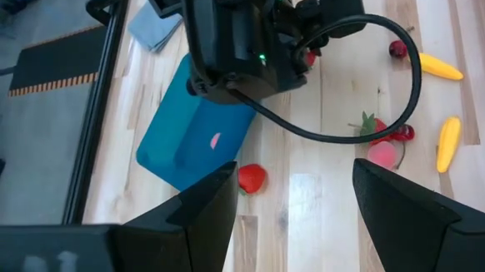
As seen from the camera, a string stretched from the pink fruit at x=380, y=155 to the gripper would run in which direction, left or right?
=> Left
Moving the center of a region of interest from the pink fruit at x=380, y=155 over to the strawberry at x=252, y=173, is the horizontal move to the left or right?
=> Left
